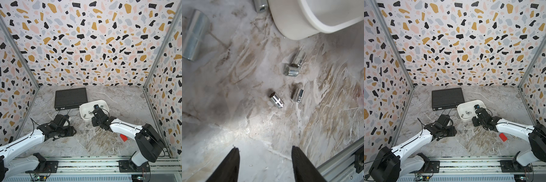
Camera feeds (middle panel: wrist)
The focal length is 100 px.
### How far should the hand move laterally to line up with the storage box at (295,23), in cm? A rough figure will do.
4 right

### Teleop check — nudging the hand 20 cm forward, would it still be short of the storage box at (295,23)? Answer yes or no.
no

